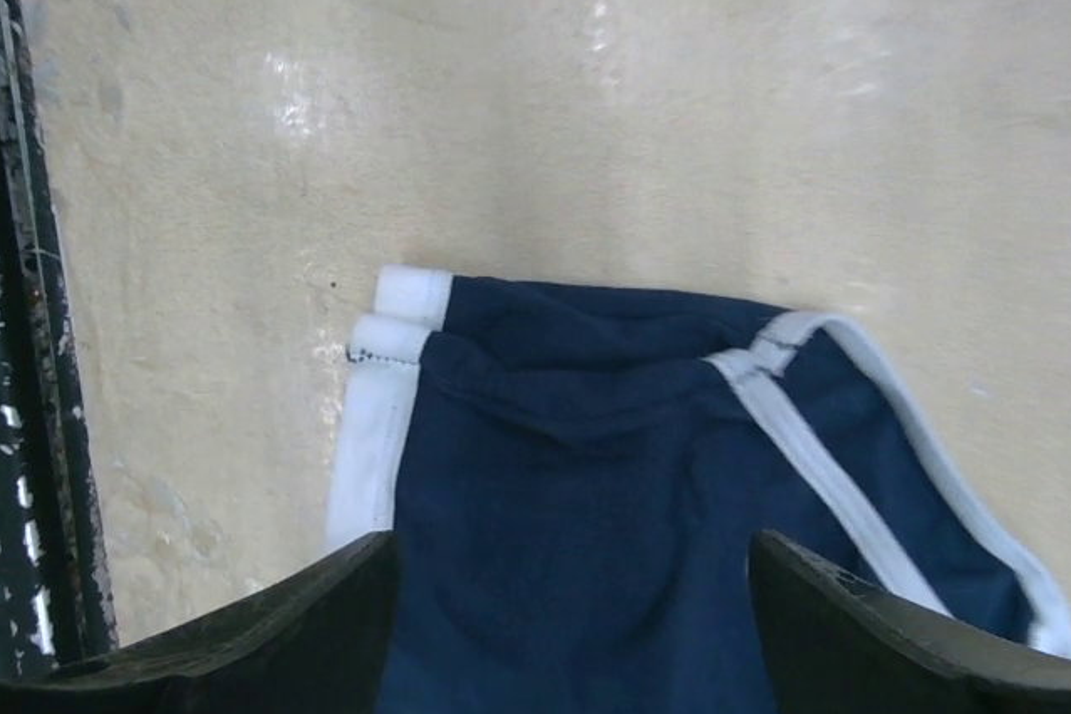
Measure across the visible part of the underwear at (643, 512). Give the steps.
Actual span: about 18.2 cm
Edges: (329, 512), (988, 512)
Apparent span = 988 - 329 = 659 px
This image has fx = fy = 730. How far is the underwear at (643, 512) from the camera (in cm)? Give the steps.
Depth = focal length * actual span / apparent span = 730 * 18.2 / 659 = 20.2 cm
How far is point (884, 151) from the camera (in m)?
0.187
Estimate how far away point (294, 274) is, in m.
0.187
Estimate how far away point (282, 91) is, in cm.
17.9
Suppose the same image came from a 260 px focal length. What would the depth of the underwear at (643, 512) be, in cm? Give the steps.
Depth = focal length * actual span / apparent span = 260 * 18.2 / 659 = 7.2 cm
